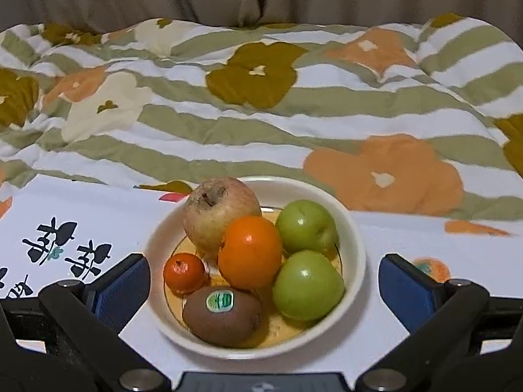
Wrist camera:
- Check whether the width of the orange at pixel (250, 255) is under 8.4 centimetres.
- Yes
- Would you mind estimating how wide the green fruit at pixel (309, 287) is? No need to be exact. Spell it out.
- Six centimetres
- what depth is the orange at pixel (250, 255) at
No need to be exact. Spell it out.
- Thirty centimetres
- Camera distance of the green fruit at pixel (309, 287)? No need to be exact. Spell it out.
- Thirty centimetres
